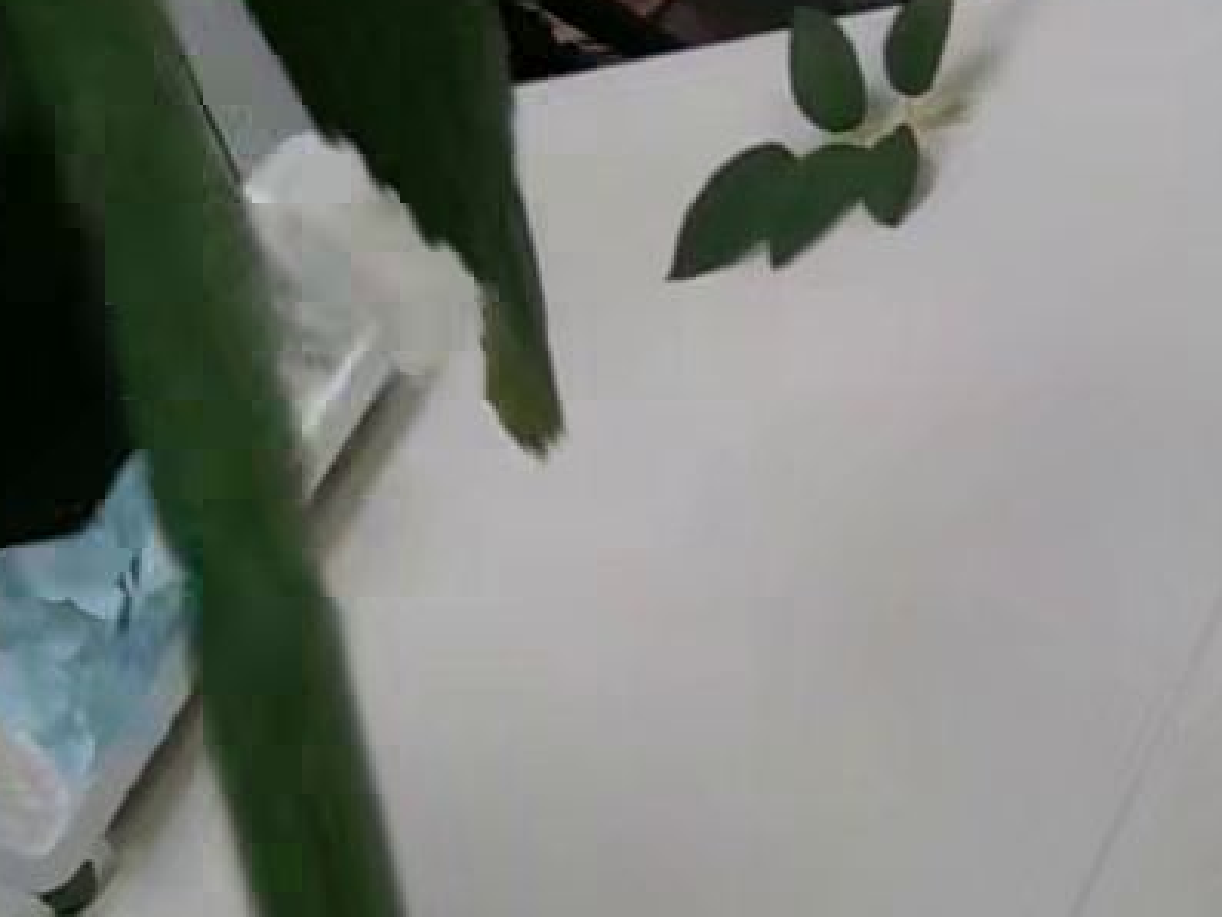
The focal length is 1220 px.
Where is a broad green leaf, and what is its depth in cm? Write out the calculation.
Position in the image: (740, 210)
Endpoints: (704, 272), (769, 142)
Size in pixels = √((769 - 704)² + (272 - 142)²) = 145 px
Real size ≈ 5.9 cm
Depth = focal length · real size / size in pixels = 1220 · 5.9 / 145 = 49.6 cm
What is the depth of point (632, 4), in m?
1.424
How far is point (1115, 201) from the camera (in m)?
0.392
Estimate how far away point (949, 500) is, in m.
0.383
